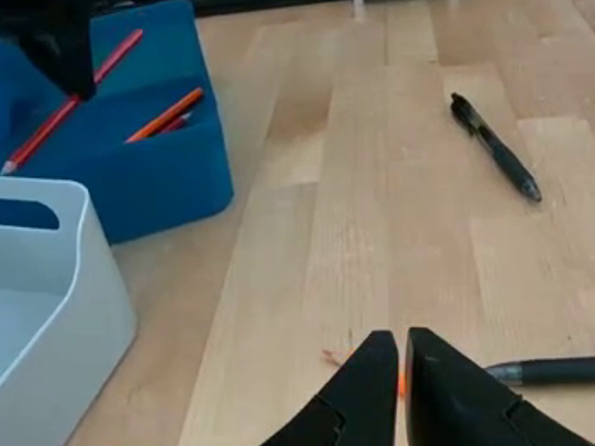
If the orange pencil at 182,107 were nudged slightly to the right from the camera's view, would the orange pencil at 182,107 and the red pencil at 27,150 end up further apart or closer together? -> further apart
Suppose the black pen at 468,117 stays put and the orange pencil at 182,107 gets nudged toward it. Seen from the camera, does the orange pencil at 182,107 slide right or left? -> right
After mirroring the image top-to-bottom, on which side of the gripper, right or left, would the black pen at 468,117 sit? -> right
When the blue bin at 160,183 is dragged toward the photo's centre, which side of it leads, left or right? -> right
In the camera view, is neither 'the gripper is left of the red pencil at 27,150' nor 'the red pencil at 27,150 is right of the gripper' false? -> no
